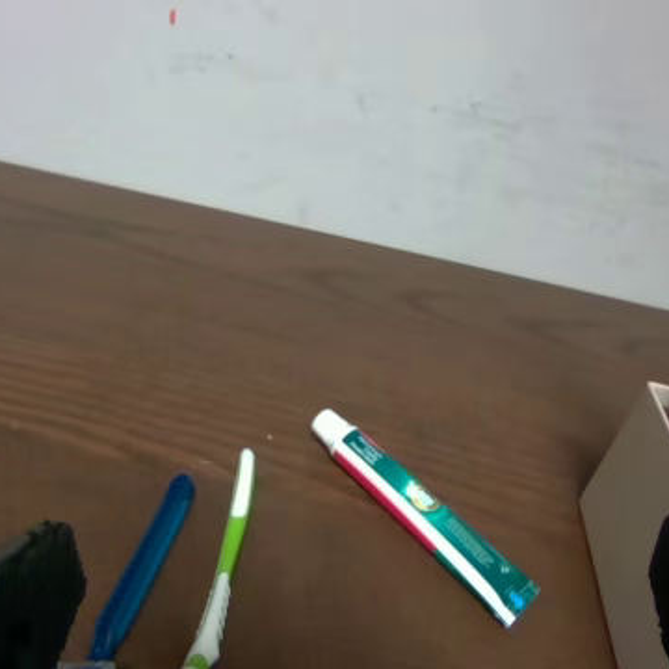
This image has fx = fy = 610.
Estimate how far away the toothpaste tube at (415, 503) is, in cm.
31.3
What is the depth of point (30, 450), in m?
0.31
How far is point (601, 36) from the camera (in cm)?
49.8
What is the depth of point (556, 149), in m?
0.55
